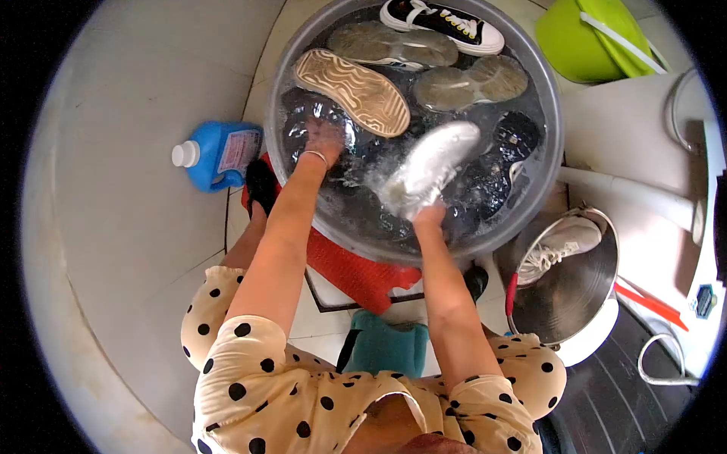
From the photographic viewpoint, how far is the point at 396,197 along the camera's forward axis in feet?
1.679

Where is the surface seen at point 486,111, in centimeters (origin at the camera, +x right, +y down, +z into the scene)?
(26.9, -25.9, 41.6)

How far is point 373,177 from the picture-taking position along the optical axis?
1.533 ft

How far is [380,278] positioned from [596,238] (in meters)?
0.631

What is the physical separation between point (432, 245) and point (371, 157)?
9.01 inches

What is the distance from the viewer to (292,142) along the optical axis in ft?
1.570

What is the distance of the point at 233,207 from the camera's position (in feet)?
2.398

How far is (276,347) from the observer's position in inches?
8.68

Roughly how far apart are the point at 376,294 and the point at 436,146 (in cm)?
49.0

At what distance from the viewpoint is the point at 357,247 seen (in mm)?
520

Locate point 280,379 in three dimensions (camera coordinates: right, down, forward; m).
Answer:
(-0.089, 0.156, 0.192)

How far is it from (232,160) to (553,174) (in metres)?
0.801

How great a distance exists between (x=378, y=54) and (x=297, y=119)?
23.1 cm

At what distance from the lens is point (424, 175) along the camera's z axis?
1.514 ft

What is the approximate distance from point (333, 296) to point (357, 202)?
0.406m

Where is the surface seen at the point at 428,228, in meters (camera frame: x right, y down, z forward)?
(0.130, 0.004, 0.454)

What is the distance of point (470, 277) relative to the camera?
0.643m

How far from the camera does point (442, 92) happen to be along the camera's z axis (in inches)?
15.74
